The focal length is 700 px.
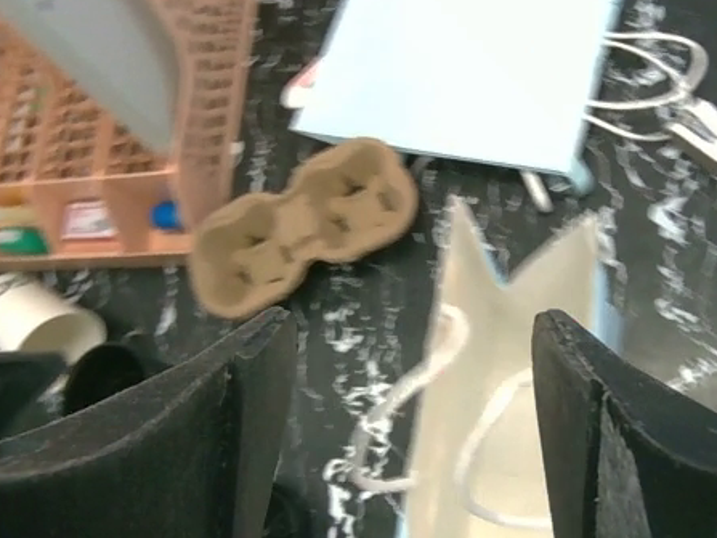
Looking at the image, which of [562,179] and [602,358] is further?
[562,179]

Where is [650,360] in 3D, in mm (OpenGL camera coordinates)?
(236, -74, -540)

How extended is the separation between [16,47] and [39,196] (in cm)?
28.0

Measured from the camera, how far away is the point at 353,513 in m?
0.60

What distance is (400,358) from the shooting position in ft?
2.03

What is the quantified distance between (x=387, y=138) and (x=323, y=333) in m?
0.19

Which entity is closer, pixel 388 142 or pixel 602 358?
pixel 602 358

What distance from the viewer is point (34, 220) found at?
734 millimetres

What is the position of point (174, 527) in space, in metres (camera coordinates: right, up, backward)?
(-0.022, -0.031, -0.089)

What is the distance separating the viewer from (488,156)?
23.31 inches

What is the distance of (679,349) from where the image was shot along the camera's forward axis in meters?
0.53

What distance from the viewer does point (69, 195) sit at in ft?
2.37

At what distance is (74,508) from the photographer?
0.214 ft

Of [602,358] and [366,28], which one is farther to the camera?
[366,28]

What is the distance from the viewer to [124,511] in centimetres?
7.5

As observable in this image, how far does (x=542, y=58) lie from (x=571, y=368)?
557 millimetres

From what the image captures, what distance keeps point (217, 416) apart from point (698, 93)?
60.0cm
